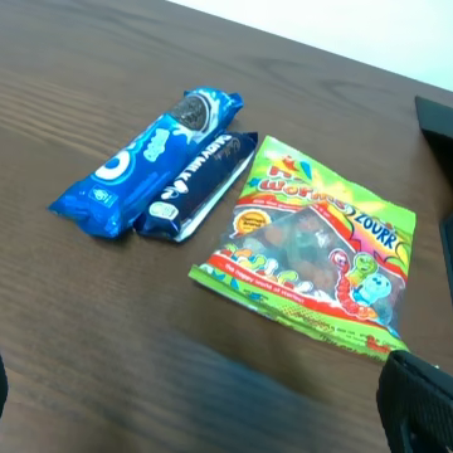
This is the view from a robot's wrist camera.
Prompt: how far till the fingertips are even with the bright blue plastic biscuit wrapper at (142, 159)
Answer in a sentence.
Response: Along the gripper's pointing direction, the bright blue plastic biscuit wrapper at (142, 159) lies ahead of the fingertips by 19.2 centimeters.

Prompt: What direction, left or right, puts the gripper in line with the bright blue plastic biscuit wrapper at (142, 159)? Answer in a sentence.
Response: The side of the gripper that the bright blue plastic biscuit wrapper at (142, 159) is on is the left.

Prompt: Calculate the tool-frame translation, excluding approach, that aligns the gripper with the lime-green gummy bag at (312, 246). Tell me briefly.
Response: It's 8.3 centimeters to the right and 6.0 centimeters down.

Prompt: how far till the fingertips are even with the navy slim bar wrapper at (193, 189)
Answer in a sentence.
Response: The approach depth from the fingertips to the navy slim bar wrapper at (193, 189) is about 19.7 centimeters.

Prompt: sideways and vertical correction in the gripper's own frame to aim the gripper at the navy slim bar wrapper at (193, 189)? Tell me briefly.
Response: Shift 0.3 centimeters to the right and 3.0 centimeters down.

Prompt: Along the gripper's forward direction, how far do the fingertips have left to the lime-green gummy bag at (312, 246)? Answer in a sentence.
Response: The fingertips would draw even with the lime-green gummy bag at (312, 246) after a forward move of 17.1 centimeters.

